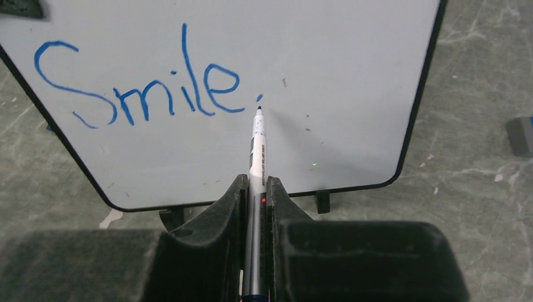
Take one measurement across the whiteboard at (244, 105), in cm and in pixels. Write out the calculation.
Real span: about 29.5 cm
Edges: (36, 105), (417, 105)
Span in pixels = 417 - 36 = 381 px
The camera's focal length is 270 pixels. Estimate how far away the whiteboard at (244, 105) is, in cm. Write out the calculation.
Depth = focal length * real span / span in pixels = 270 * 29.5 / 381 = 20.9 cm
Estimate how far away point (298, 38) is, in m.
0.182
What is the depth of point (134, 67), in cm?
19.0
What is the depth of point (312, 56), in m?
0.190
